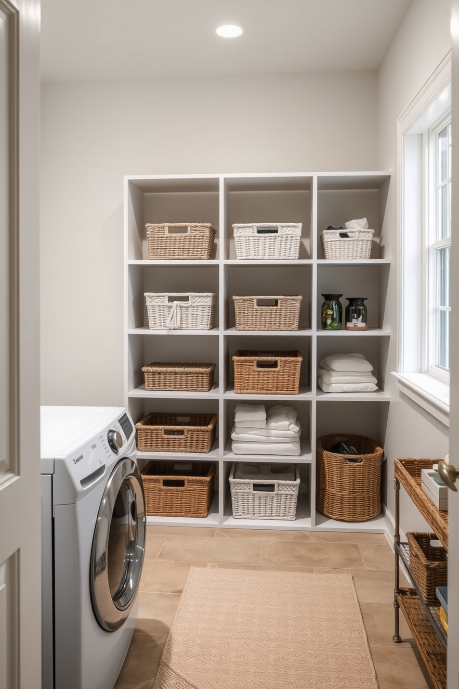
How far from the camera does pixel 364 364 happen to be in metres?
3.14

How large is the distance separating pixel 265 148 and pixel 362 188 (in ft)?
2.08

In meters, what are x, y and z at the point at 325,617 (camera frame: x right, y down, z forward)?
(0.39, 1.10, 2.28)

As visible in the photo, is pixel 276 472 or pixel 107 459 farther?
pixel 276 472

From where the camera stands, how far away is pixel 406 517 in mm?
2676

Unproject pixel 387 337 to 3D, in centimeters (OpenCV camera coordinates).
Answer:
(89, -4, 314)

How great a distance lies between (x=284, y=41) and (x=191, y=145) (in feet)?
2.68

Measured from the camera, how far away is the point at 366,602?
2.40 metres

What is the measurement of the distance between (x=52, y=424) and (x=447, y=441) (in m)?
1.39

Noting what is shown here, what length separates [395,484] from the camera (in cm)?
205

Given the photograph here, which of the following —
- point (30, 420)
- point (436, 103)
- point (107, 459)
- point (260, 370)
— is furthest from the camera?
point (260, 370)

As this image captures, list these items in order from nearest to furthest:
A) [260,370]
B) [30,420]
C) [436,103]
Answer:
[30,420]
[436,103]
[260,370]

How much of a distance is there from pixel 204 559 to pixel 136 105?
2.66 meters

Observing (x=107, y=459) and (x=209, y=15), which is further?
(x=209, y=15)

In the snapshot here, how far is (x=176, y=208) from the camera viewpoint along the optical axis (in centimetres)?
348

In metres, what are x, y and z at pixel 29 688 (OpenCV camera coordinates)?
(-0.38, 0.65, 1.08)

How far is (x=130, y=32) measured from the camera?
9.18 ft

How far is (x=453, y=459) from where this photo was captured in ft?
3.61

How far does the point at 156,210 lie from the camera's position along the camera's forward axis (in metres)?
3.50

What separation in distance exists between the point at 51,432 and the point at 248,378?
61.7 inches

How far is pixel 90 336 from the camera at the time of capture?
11.7ft

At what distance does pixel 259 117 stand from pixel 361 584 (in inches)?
104

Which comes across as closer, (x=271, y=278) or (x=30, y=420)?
(x=30, y=420)
